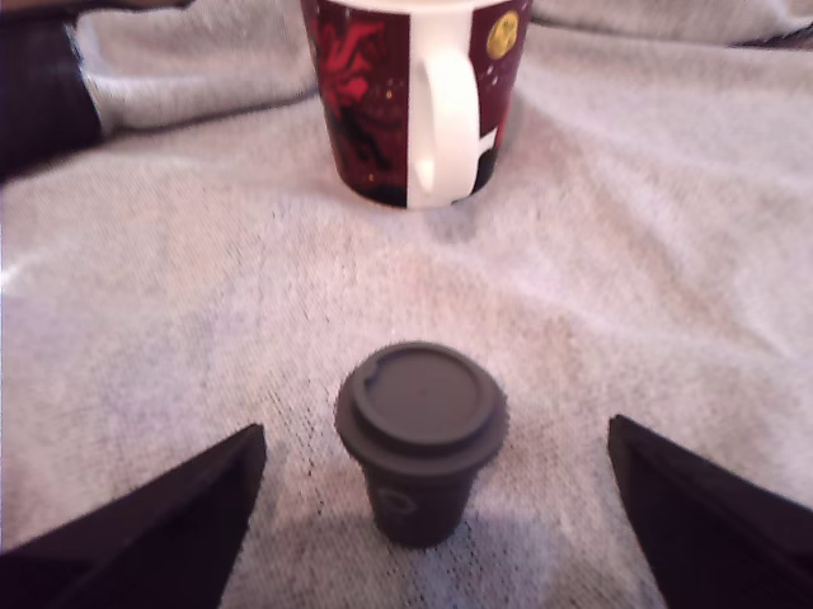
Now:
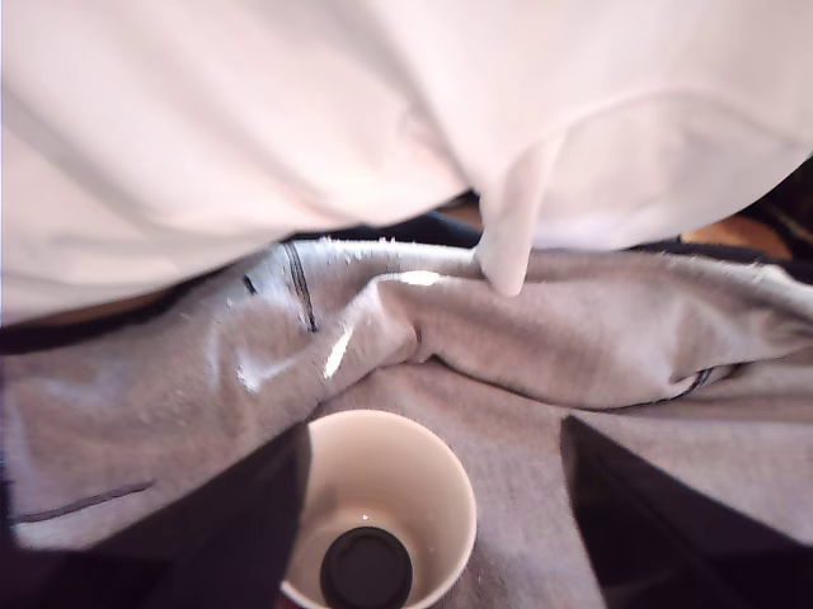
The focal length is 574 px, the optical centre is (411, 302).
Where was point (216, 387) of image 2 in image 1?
out of view
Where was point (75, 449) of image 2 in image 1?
[132, 41]
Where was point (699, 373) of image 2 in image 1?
out of view
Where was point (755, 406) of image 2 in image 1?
out of view
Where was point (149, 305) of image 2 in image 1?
out of view
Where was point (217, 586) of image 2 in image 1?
on the gripper
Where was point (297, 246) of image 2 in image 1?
out of view
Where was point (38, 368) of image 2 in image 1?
out of view
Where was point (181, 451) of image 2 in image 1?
[235, 49]
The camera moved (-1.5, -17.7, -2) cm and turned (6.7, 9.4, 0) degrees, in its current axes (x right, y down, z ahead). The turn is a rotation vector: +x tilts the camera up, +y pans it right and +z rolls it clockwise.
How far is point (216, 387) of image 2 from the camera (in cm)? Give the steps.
Match in image 1: out of view, so can't triangulate
Estimated depth: about 32.2 cm
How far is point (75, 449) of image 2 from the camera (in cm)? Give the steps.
Match in image 1: (132, 41)
Lens distortion: small
Corrected for the turn = (132, 41) rotated by (-6.7, -9.4, 0) degrees = (22, 97)
Shift in y = 97 - 449 = -352 px
Pixels from centre = 97 - 302 = -205 px
Depth = (focal length * move down - pixels from centre * move ahead) / shift = (574 * (-17.7) - (-205) * (-2)) / (-352) = (-10159.8 - 410) / (-352) = -10569.8 / (-352) = 30.0 cm
